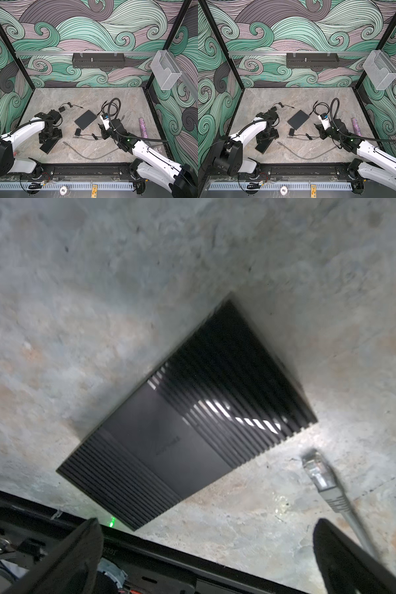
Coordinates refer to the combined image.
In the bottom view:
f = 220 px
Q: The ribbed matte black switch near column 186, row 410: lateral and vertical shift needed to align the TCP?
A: The move is 9 millimetres left and 34 millimetres up.
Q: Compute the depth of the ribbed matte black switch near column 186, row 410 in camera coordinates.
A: Somewhere near 112 millimetres.
